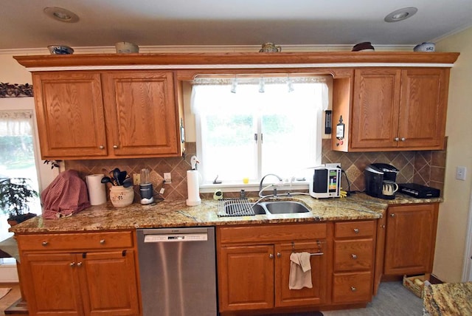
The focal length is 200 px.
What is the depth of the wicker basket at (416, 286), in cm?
203.3
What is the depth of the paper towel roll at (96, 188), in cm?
202.3
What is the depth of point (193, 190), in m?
1.97
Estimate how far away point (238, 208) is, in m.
1.92
